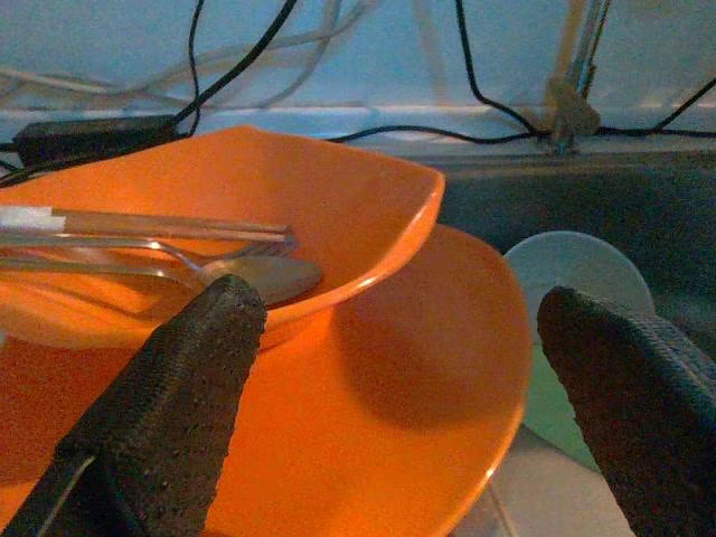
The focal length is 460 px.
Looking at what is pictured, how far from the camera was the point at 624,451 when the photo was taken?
0.073 meters

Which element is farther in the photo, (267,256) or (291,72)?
(291,72)

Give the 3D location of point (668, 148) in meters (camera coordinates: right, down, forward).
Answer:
(0.334, -0.133, 0.495)

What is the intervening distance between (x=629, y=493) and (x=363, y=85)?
473mm

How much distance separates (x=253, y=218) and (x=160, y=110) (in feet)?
0.852

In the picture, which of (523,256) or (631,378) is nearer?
(631,378)

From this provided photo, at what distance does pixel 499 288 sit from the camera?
0.205 meters

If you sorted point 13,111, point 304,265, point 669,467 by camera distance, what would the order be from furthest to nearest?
point 13,111, point 304,265, point 669,467

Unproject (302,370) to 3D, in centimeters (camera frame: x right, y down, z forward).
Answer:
(-2.7, 4.5, 20.3)

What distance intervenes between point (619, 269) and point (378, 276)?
374 millimetres

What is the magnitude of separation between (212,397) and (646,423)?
0.068 meters

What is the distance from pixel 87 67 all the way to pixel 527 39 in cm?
43.9

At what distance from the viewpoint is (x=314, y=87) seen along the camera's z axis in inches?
18.67

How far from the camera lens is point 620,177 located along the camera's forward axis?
48.7cm

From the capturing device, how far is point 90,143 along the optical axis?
0.424 m

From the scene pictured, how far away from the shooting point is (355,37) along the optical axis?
0.455m

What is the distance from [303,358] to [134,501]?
0.152m

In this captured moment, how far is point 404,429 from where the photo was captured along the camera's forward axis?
6.64 inches

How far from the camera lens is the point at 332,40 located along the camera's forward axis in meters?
0.454

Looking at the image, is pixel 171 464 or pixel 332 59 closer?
pixel 171 464

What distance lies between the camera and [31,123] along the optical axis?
0.432 meters

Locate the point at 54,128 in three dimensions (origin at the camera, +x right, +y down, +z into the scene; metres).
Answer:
(-0.291, -0.133, 0.424)

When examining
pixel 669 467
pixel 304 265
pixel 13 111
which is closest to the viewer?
pixel 669 467
